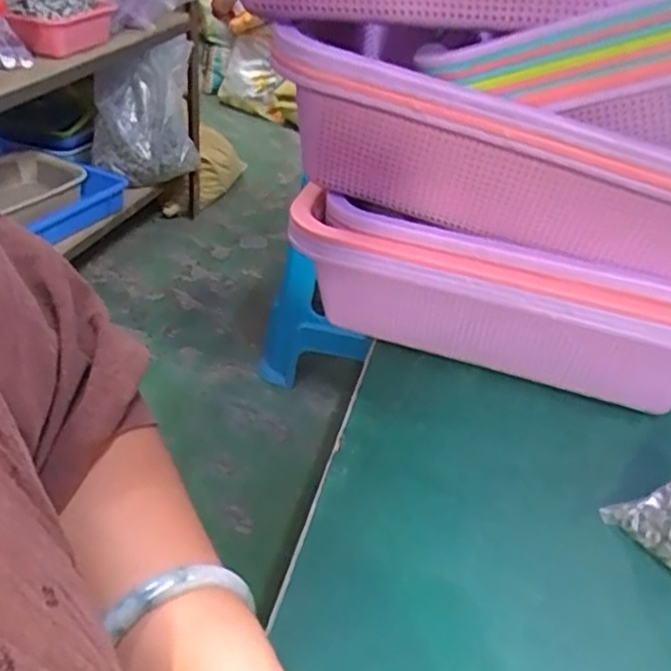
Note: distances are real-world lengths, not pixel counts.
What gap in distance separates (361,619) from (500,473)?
0.133 meters

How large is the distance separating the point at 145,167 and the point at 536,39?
1.588 metres

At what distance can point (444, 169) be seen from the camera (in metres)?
0.388

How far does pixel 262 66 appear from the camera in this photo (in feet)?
9.044

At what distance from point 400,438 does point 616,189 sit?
0.615 ft

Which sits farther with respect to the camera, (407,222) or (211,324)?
(211,324)

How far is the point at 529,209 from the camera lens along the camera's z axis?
393mm

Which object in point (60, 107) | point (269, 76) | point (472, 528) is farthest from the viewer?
point (269, 76)

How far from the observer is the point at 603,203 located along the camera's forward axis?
37.2cm

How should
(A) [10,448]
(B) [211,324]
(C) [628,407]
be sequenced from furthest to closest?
(B) [211,324], (C) [628,407], (A) [10,448]

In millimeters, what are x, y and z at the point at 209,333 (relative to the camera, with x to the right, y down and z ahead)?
(-319, -6, 1697)

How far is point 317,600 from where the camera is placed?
31.7 centimetres

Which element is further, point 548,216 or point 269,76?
point 269,76

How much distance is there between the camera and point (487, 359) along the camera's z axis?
0.464 m

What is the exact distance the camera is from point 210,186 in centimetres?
222.0

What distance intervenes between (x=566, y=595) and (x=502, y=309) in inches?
6.38

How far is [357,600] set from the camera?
1.053ft

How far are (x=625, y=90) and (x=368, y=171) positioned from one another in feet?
0.486

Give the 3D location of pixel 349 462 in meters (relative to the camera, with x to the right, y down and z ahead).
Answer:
(0.008, 0.074, 0.392)

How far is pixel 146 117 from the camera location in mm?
1753

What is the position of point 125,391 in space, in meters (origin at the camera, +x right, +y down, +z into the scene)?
(-0.092, 0.024, 0.294)

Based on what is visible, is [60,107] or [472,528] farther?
[60,107]

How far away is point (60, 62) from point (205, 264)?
2.339ft
